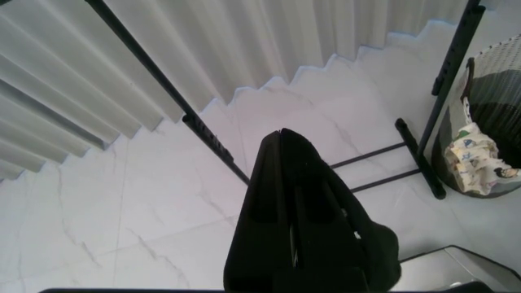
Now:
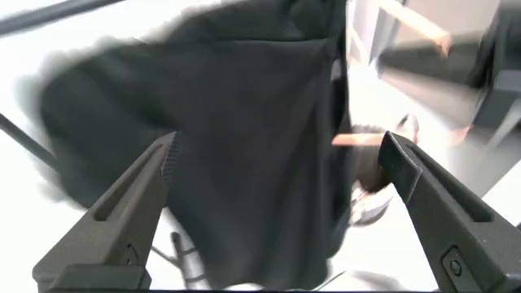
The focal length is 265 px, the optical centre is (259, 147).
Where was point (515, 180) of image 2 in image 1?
out of view
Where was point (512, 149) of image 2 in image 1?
out of view
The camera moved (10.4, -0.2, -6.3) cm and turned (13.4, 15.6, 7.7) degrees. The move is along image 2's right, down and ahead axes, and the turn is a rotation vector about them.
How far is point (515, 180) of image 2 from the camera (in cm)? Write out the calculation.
Same point in image 1: out of view, so can't triangulate
Estimated depth: about 79.9 cm
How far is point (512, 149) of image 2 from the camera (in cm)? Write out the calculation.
Same point in image 1: out of view, so can't triangulate
Estimated depth: about 135.1 cm
